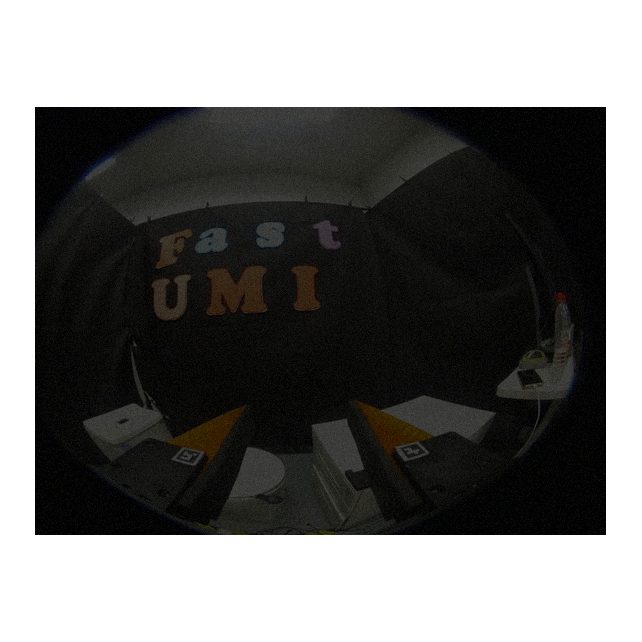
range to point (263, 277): 113 cm
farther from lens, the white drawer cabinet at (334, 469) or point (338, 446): Point (338, 446)
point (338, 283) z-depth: 123 cm
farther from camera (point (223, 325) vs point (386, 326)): Point (386, 326)
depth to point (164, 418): 99 cm
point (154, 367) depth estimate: 100 cm
